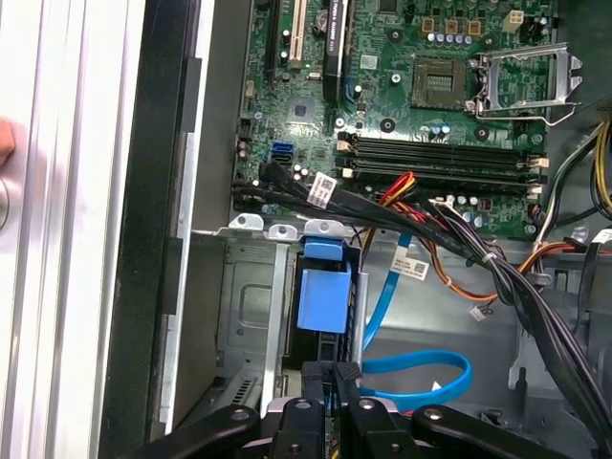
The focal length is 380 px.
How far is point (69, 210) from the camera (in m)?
0.338
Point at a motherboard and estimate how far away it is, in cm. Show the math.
Pixel: (364, 90)
Edge pixels: (242, 99), (543, 119)
Size in pixels = √((543 − 242)² + (119 − 99)²) = 302 px
True size ≈ 23.5 cm
Distance = focal length × true size ÷ size in pixels = 380 × 23.5 ÷ 302 = 29.6 cm
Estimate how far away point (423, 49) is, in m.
0.308
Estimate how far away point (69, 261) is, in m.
0.337
